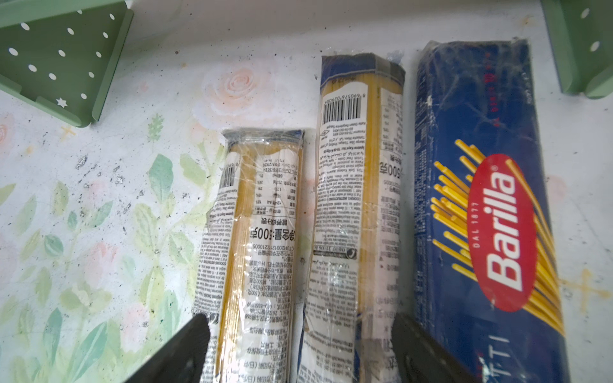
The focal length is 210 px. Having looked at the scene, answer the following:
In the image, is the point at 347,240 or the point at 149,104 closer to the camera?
the point at 347,240

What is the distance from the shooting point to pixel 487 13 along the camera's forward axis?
0.200 metres

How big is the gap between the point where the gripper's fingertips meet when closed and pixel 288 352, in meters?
0.081

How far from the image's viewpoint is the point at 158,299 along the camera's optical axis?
20.2 cm

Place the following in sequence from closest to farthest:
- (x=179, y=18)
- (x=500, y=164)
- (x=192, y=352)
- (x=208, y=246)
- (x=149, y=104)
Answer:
(x=192, y=352) < (x=500, y=164) < (x=208, y=246) < (x=149, y=104) < (x=179, y=18)

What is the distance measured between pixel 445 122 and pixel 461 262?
87 millimetres

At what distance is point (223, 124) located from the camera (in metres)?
0.234

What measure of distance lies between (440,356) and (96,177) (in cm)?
34.8

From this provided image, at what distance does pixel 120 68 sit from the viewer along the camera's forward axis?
0.292m

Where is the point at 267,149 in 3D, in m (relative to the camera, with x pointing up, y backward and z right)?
(0.042, -0.181, -0.028)

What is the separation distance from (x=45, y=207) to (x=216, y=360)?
292 millimetres

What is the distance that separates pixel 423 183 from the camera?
0.149 meters

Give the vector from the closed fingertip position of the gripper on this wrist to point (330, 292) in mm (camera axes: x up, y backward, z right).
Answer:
(-5, -47, 21)

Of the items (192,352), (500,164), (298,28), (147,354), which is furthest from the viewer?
(298,28)

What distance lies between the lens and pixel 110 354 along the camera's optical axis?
0.199 meters

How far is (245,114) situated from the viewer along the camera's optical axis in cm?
23.1

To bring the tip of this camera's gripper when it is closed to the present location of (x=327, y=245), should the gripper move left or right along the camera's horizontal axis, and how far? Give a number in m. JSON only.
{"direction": "right", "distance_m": 0.020}

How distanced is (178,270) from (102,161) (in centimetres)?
17.2

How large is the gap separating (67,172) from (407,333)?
38.8cm

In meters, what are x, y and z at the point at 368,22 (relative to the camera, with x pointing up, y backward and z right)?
(0.178, -0.226, 0.072)

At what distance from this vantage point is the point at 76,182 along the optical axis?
259mm

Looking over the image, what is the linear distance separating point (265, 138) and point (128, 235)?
0.176 metres

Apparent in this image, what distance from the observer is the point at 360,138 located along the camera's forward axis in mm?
159

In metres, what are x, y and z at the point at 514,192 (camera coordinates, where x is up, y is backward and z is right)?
(0.006, -0.124, 0.124)

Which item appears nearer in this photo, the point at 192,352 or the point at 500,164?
the point at 192,352

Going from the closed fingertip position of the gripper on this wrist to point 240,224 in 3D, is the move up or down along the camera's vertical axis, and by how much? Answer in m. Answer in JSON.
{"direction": "up", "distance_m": 0.035}

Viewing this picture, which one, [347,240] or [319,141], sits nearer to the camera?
[347,240]
